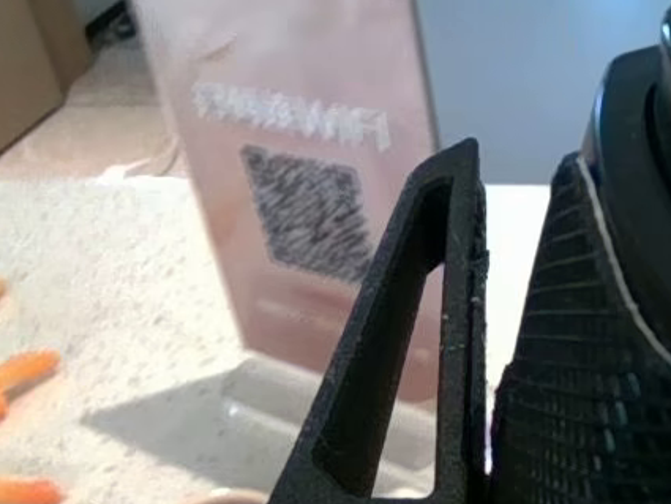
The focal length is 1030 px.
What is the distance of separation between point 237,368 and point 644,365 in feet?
1.091

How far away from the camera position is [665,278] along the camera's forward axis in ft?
0.193

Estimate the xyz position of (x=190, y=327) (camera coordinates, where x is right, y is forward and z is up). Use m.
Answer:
(-0.056, 0.422, -0.030)

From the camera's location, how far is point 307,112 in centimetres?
29.5

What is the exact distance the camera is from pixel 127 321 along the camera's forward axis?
435 millimetres

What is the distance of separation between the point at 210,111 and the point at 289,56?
0.147ft

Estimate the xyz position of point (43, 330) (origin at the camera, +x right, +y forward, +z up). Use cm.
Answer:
(-11.6, 43.9, -3.2)

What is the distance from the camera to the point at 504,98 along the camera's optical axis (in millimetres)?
1716

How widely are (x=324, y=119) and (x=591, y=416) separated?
0.232m

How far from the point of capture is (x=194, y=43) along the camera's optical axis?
1.019 ft

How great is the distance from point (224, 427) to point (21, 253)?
17.7 centimetres

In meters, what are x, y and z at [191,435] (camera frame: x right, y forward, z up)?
(-0.048, 0.368, -0.064)

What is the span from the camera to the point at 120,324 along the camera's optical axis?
1.422 ft

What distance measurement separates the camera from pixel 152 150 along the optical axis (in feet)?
8.359

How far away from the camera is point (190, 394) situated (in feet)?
1.272

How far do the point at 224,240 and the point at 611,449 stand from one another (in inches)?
11.75

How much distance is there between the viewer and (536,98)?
169.5 centimetres
